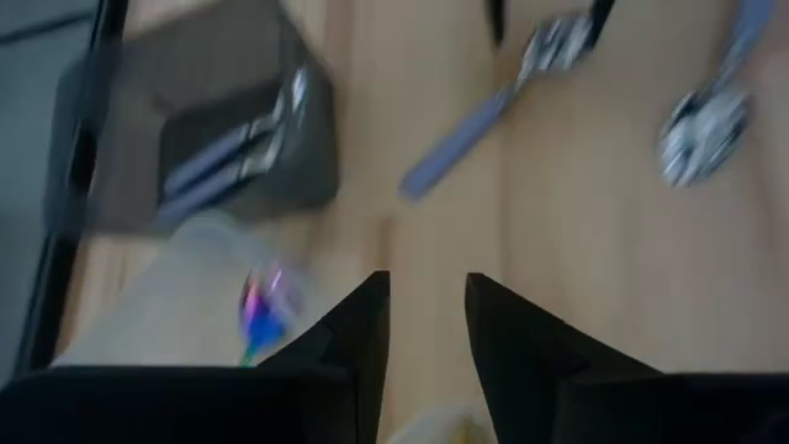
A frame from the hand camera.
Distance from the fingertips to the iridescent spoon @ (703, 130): 8 inches.
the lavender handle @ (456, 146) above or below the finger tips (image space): Above.
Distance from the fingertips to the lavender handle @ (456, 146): 7 inches.
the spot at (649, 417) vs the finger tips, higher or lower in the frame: Lower.
